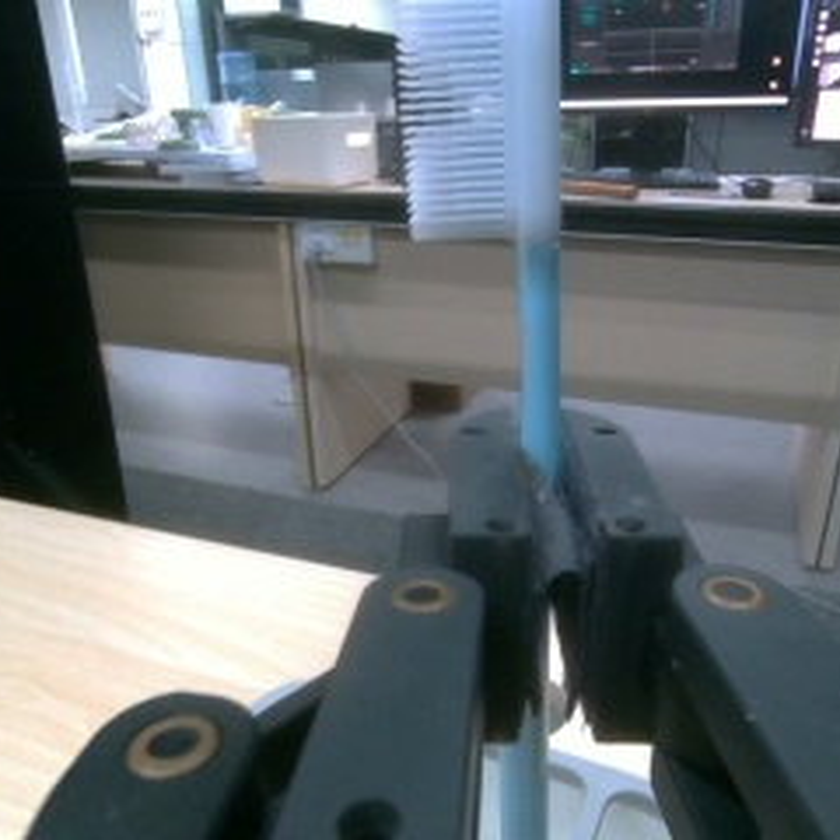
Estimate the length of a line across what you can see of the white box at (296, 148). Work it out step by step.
Physical span ≈ 26.1 cm
Edge pixels: (253, 148), (376, 148)
Span in the image = 376 − 253 = 123 px
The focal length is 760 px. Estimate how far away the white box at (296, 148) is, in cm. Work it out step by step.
Depth = focal length × physical span ÷ span in the image = 760 × 26.1 ÷ 123 = 161.3 cm
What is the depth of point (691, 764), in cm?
7.1
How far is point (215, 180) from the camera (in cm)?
158.6
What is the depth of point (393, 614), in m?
0.067
